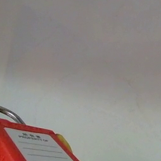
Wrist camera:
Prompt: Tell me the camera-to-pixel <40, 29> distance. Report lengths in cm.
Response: 40.4 centimeters

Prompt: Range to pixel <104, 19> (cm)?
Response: 28.6 centimeters

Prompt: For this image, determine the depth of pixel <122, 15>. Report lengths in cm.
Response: 26.3 centimeters

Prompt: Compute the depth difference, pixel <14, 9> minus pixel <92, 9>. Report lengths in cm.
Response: 19.9 centimeters

